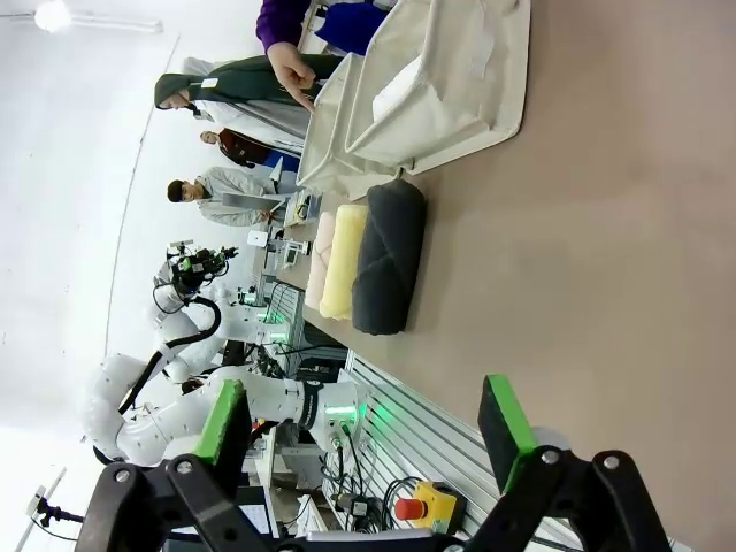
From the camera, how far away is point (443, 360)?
1.622ft

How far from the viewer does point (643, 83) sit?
26.7 centimetres

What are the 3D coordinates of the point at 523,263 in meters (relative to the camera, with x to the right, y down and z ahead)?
(0.152, -0.021, 0.393)

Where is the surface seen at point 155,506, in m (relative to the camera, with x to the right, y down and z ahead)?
(-0.056, 0.058, 0.090)

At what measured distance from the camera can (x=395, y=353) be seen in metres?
0.617

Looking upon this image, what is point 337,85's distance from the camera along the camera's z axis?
811 mm

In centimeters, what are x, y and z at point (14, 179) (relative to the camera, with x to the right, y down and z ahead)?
(-448.5, -133.0, 378.0)

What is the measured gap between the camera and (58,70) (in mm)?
3906

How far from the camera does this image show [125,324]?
4.502 metres

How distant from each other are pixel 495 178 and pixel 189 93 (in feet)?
6.263

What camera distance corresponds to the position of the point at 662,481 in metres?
0.211

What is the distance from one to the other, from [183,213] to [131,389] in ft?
14.534

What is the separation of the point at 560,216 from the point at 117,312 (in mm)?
5241

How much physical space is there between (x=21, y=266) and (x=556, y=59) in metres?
5.706

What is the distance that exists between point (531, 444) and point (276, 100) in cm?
189.6

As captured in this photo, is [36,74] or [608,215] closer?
[608,215]

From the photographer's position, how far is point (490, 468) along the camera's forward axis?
579 millimetres

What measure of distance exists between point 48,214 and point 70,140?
97.4 centimetres

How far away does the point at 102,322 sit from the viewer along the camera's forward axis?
14.331ft

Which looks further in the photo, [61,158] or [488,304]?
[61,158]

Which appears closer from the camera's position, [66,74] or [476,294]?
[476,294]

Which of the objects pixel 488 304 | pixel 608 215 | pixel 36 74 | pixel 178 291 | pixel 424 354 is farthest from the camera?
pixel 36 74

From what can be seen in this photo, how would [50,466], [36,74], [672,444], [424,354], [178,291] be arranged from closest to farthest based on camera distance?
1. [672,444]
2. [424,354]
3. [178,291]
4. [50,466]
5. [36,74]
